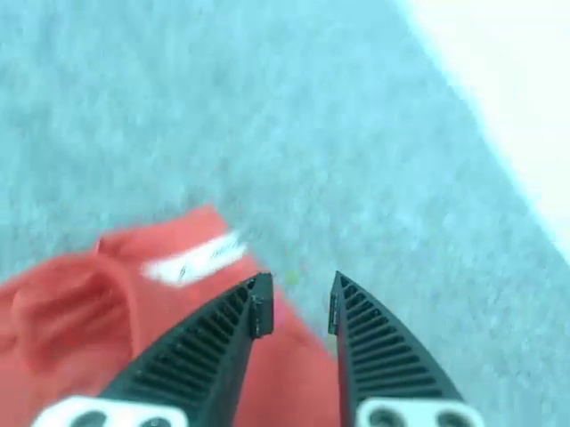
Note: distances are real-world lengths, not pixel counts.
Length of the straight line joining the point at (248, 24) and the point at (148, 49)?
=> The segment joining the point at (248, 24) and the point at (148, 49) has a length of 7.1 centimeters.
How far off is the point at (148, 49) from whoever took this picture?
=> From the lens, the point at (148, 49) is about 22.6 centimeters away.
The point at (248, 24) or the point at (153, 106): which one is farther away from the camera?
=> When the point at (248, 24) and the point at (153, 106) are compared by camera distance, the farther is the point at (248, 24).
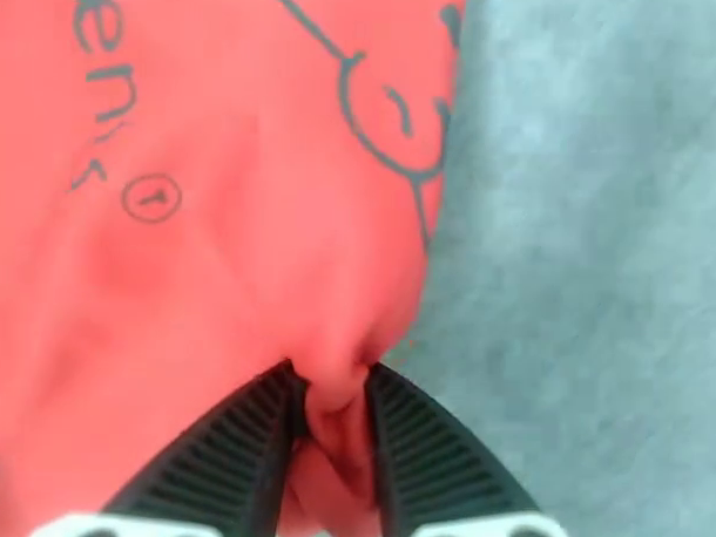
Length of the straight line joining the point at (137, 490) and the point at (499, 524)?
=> The segment joining the point at (137, 490) and the point at (499, 524) has a length of 5.4 centimeters.
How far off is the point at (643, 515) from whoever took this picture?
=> From the lens, the point at (643, 515) is about 19.8 centimeters away.
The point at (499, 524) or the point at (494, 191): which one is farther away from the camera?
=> When the point at (499, 524) and the point at (494, 191) are compared by camera distance, the farther is the point at (494, 191).
